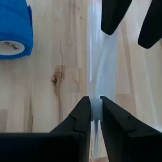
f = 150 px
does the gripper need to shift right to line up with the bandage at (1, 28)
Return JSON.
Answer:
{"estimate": false}
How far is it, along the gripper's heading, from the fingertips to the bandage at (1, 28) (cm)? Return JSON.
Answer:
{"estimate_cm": 2.8}
